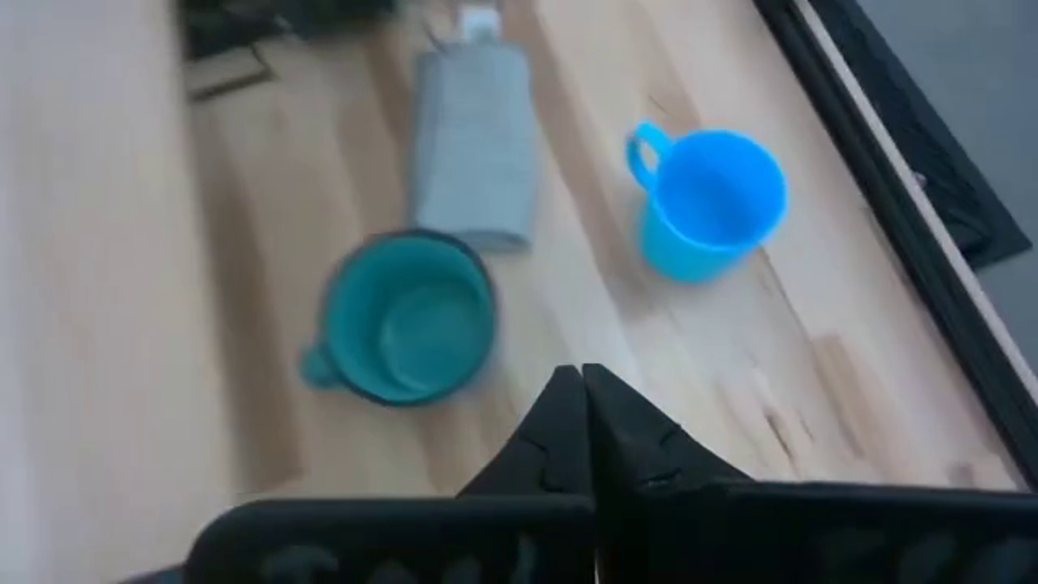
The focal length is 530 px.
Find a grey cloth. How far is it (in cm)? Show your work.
Pixel: (474, 156)
Endpoints: (414, 146), (534, 146)
Size in pixels = 534 - 414 = 120 px
Physical size ~ 10.0 cm
Distance from the camera = focal length * physical size / size in pixels = 530 * 10.0 / 120 = 44.2 cm
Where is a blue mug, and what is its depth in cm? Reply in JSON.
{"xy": [716, 184], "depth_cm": 39.9}
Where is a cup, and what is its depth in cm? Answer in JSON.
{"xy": [409, 317], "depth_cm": 41.3}
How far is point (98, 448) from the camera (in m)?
0.260
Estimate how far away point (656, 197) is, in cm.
34.4
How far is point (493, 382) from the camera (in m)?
0.407
